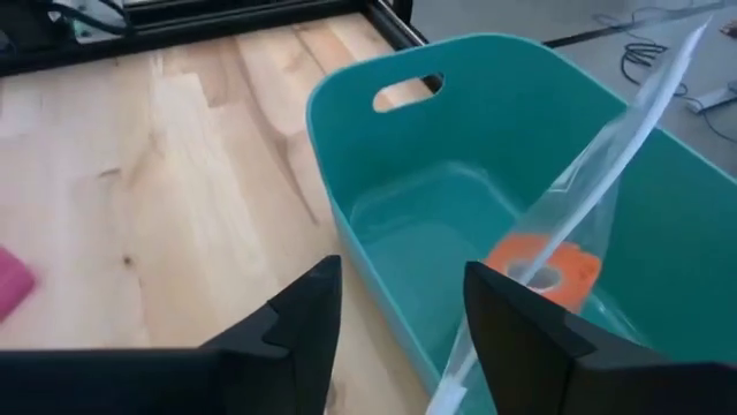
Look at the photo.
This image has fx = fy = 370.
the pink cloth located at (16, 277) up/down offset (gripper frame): down 8 centimetres
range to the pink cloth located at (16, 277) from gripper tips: 30 centimetres
